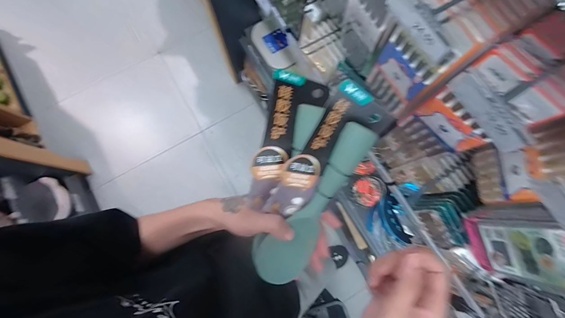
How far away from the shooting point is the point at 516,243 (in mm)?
470

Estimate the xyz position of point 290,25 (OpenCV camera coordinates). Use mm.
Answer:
(33, -551, 1068)

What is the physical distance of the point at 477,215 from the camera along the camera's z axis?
576mm

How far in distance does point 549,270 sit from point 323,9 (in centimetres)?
75.7

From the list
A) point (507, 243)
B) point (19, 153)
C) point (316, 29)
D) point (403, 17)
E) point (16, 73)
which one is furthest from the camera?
point (16, 73)

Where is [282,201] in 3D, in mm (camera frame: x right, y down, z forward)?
(0, 49, 298)

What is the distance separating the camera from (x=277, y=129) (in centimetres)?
29.5

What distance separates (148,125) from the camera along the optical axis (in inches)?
79.92

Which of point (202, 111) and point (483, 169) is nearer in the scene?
point (483, 169)

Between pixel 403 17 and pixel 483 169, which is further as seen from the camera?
pixel 483 169

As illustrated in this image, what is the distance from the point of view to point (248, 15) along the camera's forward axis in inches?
44.72

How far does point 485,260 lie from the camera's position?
565 mm

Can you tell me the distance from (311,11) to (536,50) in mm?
568

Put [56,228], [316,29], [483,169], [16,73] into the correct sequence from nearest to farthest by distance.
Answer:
[56,228]
[483,169]
[316,29]
[16,73]

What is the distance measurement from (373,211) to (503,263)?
1.905 feet

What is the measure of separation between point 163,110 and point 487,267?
6.819ft

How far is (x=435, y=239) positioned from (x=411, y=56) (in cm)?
52.1

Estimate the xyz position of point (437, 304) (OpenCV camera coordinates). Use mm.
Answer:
(163, 153, 271)

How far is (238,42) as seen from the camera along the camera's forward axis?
4.209ft

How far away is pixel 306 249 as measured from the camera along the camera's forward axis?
12.34 inches

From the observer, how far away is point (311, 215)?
1.001 feet

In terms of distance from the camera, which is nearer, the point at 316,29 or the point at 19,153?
the point at 316,29

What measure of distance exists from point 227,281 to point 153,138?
1987 millimetres
